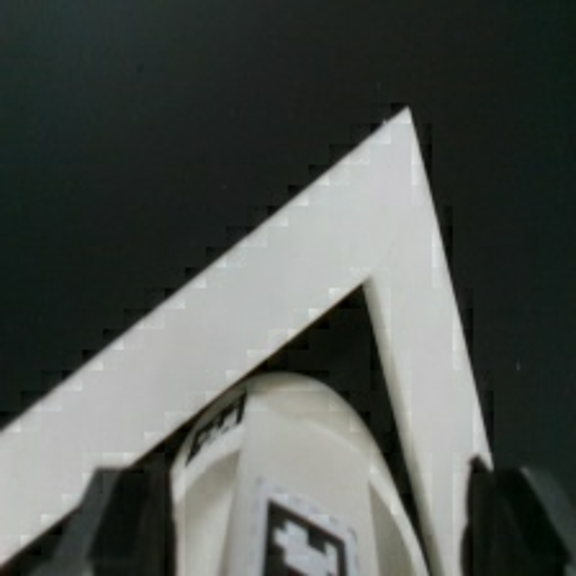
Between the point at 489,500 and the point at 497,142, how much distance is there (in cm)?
8.9

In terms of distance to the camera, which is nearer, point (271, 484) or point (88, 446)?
point (271, 484)

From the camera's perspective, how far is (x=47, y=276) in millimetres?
146

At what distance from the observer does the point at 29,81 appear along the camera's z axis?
5.58 inches

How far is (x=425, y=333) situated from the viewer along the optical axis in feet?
0.39

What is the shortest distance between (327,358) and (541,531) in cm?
8.4

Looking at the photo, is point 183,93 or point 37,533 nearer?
point 37,533

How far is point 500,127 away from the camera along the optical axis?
0.14 m

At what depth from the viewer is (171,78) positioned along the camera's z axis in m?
0.14

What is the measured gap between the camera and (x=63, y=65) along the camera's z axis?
0.14 m

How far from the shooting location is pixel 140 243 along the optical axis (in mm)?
146

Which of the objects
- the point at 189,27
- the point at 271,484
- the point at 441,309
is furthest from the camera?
the point at 189,27

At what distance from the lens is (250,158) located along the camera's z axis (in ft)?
0.47

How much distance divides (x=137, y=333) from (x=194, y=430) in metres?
0.03

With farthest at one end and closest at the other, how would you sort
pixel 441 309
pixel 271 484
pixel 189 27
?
pixel 189 27 → pixel 441 309 → pixel 271 484

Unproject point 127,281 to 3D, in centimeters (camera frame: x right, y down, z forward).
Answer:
(-5.9, 0.0, 14.7)

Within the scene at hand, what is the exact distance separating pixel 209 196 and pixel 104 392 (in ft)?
0.17

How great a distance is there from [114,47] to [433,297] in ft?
0.38

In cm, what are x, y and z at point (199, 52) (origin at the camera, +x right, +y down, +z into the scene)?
(-3.2, -4.5, 14.2)

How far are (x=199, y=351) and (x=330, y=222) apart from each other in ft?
0.14

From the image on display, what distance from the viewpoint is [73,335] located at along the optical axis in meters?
0.15

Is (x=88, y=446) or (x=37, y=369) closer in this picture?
(x=88, y=446)

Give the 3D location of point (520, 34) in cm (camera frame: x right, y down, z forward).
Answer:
(8.0, -4.9, 14.2)
